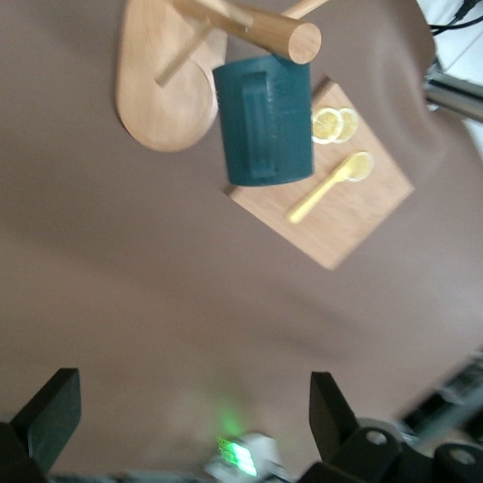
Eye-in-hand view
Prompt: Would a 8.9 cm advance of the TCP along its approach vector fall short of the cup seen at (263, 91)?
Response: yes

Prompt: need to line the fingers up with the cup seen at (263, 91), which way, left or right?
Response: right

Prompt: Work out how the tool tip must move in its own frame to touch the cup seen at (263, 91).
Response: right: 4.1 cm, up: 16.2 cm, forward: 12.8 cm

